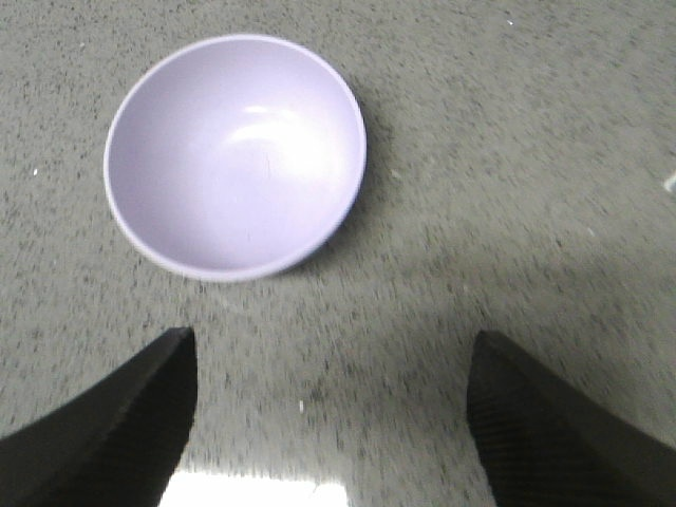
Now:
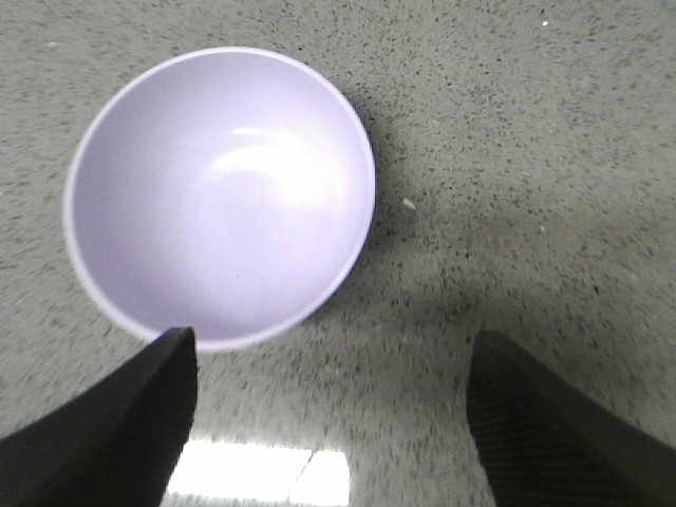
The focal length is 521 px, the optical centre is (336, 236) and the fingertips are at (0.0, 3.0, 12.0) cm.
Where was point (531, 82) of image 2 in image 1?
[499, 72]
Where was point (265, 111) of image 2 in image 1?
[272, 93]
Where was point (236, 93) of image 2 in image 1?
[247, 77]
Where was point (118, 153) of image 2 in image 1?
[146, 126]
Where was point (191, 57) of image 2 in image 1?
[209, 44]
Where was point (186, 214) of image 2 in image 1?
[204, 183]
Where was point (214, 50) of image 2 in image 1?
[230, 37]
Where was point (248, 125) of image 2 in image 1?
[258, 105]
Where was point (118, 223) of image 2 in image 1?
[146, 184]
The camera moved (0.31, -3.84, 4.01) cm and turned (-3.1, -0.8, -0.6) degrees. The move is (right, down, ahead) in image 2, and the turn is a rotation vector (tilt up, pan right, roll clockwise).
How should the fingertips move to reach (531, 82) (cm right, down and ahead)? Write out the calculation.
In image 1: (499, 72)
Lens distortion: small
Without the rotation = (499, 72) rotated by (3.1, 0.8, 0.6) degrees = (512, 41)
Disparity in y = 41 - 82 = -41 px
Pixels from centre = 41 - 236 = -195 px
Depth = (focal length × move down - pixels from centre × move ahead) / disparity = (521 × (-3.84) - (-195) × 4.01) / (-41) = (-2000.64 - (-781.95)) / (-41) = -1218.69 / (-41) = 29.7 cm
Right of the camera = (x - centre x) × depth / focal length = (531 - 336) × 29.7 / 521 = 11.1 cm
Down from the camera = (y - centre y) × depth / focal length = (82 - 236) × 29.7 / 521 = -8.8 cm
From the fingertips = (right, down, depth) - fingertips = (11.1, -8.8, 29.7) - (0.0, 3.0, 12.0) = (11.1, -11.8, 17.7) cm
Would closing now pinch that exact spot? no
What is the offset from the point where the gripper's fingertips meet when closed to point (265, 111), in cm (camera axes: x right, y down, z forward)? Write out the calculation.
In image 1: (272, 93)
Lens distortion: small
Without the rotation = (272, 93) rotated by (3.1, 0.8, 0.6) degrees = (280, 62)
Disparity in y = 62 - 111 = -49 px
Pixels from centre = 62 - 236 = -174 px
Depth = (focal length × move down - pixels from centre × move ahead) / disparity = (521 × (-3.84) - (-174) × 4.01) / (-49) = (-2000.64 - (-697.74)) / (-49) = -1302.9 / (-49) = 26.6 cm
Right of the camera = (x - centre x) × depth / focal length = (265 - 336) × 26.6 / 521 = -3.6 cm
Down from the camera = (y - centre y) × depth / focal length = (111 - 236) × 26.6 / 521 = -6.4 cm
From the fingertips = (right, down, depth) - fingertips = (-3.6, -6.4, 26.6) - (0.0, 3.0, 12.0) = (-3.6, -9.4, 14.6) cm
Would closing now pinch that exact spot? no
